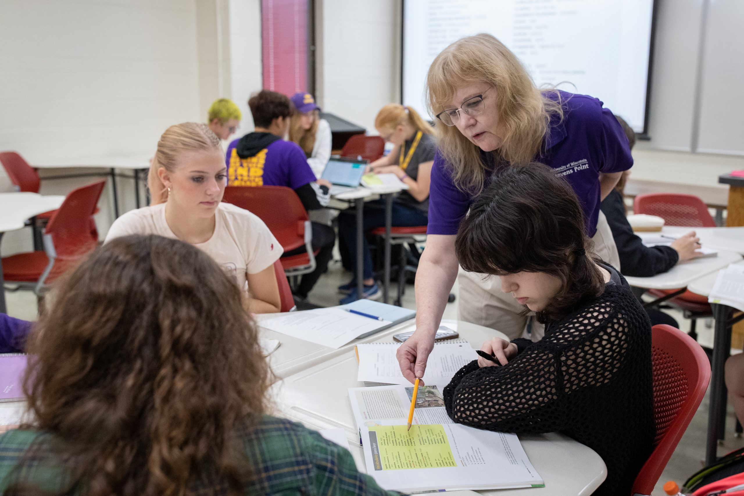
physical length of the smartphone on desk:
15 centimeters
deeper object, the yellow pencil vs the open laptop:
the open laptop
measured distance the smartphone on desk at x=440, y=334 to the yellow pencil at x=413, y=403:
43 centimeters
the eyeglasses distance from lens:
194 centimeters
